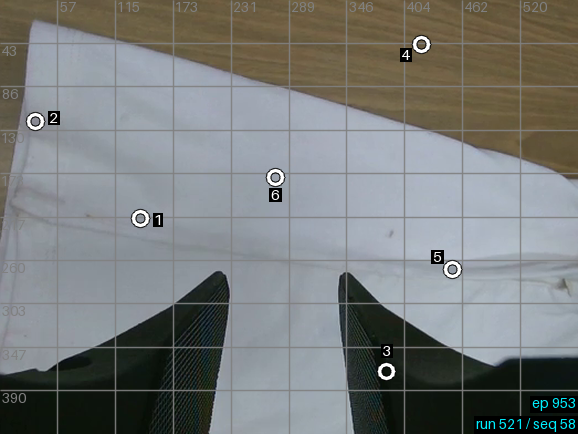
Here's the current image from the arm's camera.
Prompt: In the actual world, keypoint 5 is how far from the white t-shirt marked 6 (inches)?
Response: 6.0 in

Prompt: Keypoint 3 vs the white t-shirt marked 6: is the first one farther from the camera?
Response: nope

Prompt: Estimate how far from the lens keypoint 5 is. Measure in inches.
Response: 12.6 in

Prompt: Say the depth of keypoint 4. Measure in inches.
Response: 12.0 in

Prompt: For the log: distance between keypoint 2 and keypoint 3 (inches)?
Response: 9.0 in

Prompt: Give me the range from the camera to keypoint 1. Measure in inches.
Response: 9.8 in

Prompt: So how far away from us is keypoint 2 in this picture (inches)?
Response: 9.0 in

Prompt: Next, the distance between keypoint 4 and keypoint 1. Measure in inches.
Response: 8.8 in

